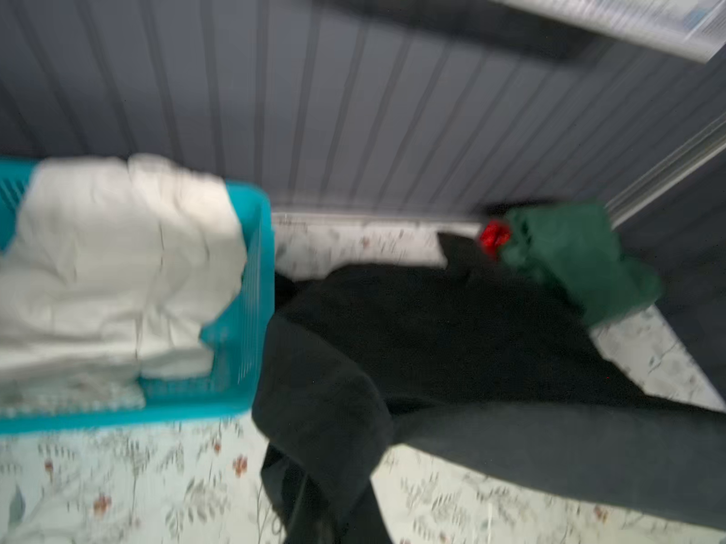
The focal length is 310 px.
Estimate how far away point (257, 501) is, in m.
0.32
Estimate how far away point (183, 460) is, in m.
0.33
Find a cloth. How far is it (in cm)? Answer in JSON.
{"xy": [118, 269], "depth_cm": 39.8}
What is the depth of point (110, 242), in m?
0.38
